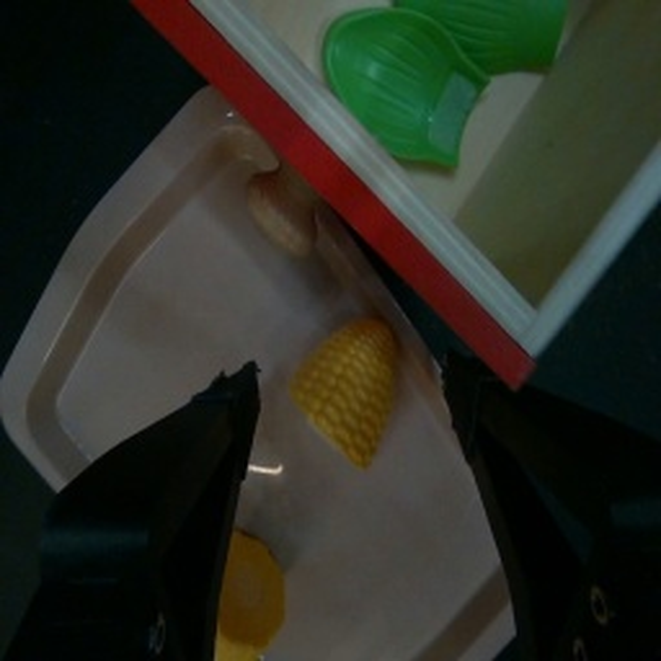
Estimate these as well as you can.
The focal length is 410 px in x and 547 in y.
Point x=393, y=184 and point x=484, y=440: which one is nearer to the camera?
point x=393, y=184
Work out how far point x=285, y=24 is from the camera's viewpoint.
~5.6 inches
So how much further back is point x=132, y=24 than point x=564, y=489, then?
~3.0 inches
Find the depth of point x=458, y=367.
~5.2 inches
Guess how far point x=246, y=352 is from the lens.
~7.2 inches
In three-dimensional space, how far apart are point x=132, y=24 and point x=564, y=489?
~7.3 inches
